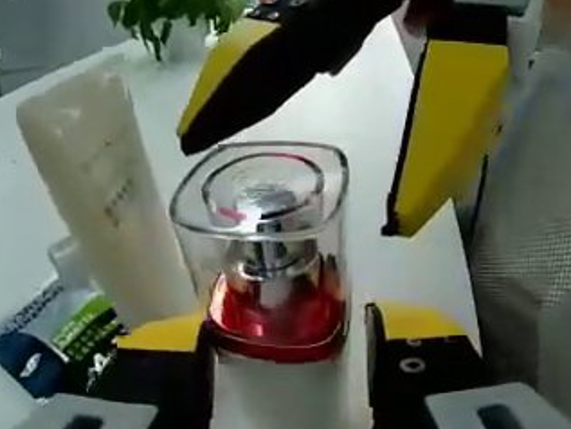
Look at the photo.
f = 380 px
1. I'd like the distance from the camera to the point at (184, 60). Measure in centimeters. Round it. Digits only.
95
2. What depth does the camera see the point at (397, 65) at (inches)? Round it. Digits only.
29
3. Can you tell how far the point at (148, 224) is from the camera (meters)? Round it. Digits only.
0.14
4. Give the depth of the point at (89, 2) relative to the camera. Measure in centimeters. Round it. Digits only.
227
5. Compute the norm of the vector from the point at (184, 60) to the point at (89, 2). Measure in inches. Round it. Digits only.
84
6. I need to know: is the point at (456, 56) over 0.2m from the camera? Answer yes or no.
No
